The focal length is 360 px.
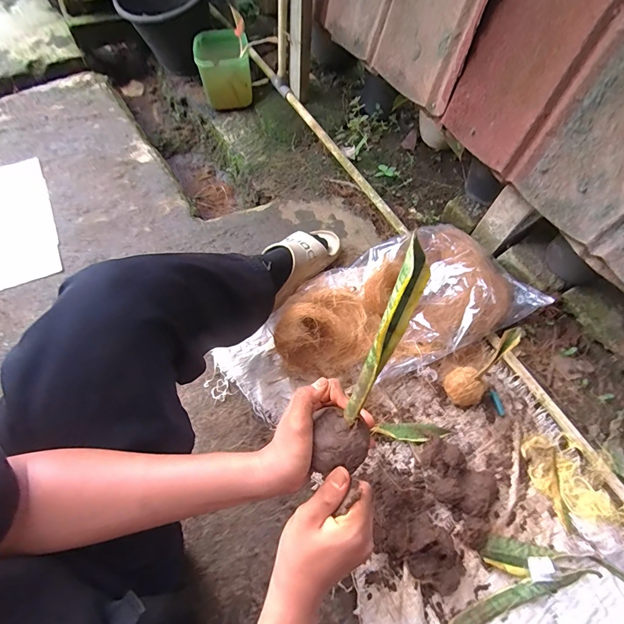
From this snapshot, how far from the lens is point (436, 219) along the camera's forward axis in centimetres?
98.3

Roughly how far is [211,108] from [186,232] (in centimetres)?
50.4

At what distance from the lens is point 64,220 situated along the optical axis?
88.2 cm

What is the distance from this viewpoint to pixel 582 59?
512 mm

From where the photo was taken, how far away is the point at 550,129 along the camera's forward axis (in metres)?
0.583

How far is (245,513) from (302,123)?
1034mm

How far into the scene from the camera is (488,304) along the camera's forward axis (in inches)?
29.26

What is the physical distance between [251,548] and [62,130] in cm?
114.9

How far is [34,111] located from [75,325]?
0.973 meters

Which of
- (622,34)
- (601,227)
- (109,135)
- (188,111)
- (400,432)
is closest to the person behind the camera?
(622,34)

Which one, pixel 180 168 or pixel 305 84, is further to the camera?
pixel 180 168

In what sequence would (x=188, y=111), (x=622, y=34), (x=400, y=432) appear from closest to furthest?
(x=622, y=34)
(x=400, y=432)
(x=188, y=111)

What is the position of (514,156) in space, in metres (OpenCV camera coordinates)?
(0.367, -0.281, 0.648)

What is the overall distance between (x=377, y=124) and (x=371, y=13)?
347 mm

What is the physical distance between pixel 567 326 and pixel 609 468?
0.301 m

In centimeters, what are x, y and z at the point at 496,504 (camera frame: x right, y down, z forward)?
(34.0, 35.5, 66.2)

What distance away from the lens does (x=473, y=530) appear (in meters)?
0.606

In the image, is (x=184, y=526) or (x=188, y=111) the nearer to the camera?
(x=184, y=526)

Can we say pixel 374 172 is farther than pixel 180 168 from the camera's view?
No

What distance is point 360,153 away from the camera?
106.2cm

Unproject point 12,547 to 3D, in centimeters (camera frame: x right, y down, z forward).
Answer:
(-23.9, 18.8, 28.6)

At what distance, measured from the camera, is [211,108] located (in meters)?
1.143

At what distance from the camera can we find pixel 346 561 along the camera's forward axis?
12.41 inches
